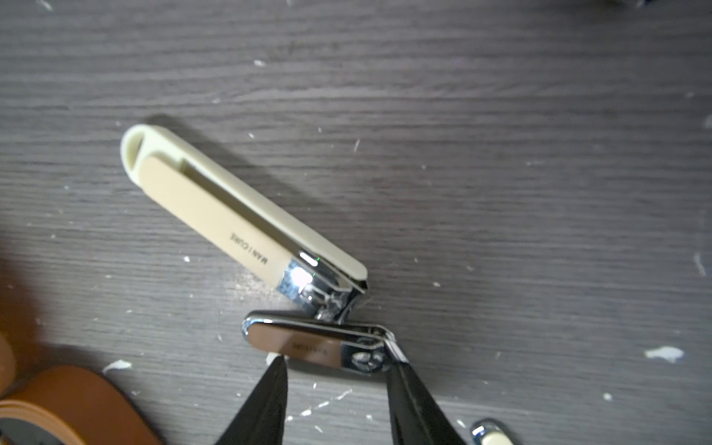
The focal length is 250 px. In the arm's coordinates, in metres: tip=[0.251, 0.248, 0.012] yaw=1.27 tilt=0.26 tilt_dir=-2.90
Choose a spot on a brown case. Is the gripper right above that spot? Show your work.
Brown case: at (73, 401)
Going straight down, the gripper lands at: (348, 365)
Gap right in the picture ≈ -0.113 m
Gap up in the picture ≈ -0.019 m
Picture right, in the arm's axes = (cos(yaw), sin(yaw)) = (cos(1.27), sin(1.27)) = (0.296, 0.955)
Picture up, in the arm's axes = (-sin(yaw), cos(yaw)) = (-0.955, 0.296)
Move = gap right × picture right + gap up × picture up = -0.113 × (0.296, 0.955) + (-0.019) × (-0.955, 0.296) = (-0.015, -0.114) m
Target = tip + move = (0.251, 0.248) + (-0.015, -0.114) = (0.236, 0.134) m
Distance to move = √((-0.015)² + (-0.114)²) = 0.115 m
Lined up (within 0.02 m)? 0.115 ≥ 0.02, so no
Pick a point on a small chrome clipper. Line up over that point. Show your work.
Small chrome clipper: at (308, 345)
Going straight down, the gripper lands at: (348, 365)
Gap right in the picture ≈ -0.015 m
Gap up in the picture ≈ 0.010 m
Picture right, in the arm's axes = (cos(yaw), sin(yaw)) = (cos(1.27), sin(1.27)) = (0.296, 0.955)
Picture up, in the arm's axes = (-sin(yaw), cos(yaw)) = (-0.955, 0.296)
Move = gap right × picture right + gap up × picture up = -0.015 × (0.296, 0.955) + 0.010 × (-0.955, 0.296) = (-0.014, -0.011) m
Target = tip + move = (0.251, 0.248) + (-0.014, -0.011) = (0.237, 0.237) m
Distance to move = √((-0.014)² + (-0.011)²) = 0.018 m
Lined up before moving (within 0.02 m)? 0.018 < 0.02, so yes
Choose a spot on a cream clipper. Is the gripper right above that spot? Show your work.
Cream clipper: at (230, 216)
Going straight down, the gripper lands at: (348, 365)
Gap right in the picture ≈ -0.035 m
Gap up in the picture ≈ 0.056 m
Picture right, in the arm's axes = (cos(yaw), sin(yaw)) = (cos(1.27), sin(1.27)) = (0.296, 0.955)
Picture up, in the arm's axes = (-sin(yaw), cos(yaw)) = (-0.955, 0.296)
Move = gap right × picture right + gap up × picture up = -0.035 × (0.296, 0.955) + 0.056 × (-0.955, 0.296) = (-0.064, -0.017) m
Target = tip + move = (0.251, 0.248) + (-0.064, -0.017) = (0.187, 0.231) m
Distance to move = √((-0.064)² + (-0.017)²) = 0.066 m
Lined up (within 0.02 m)? 0.066 ≥ 0.02, so no
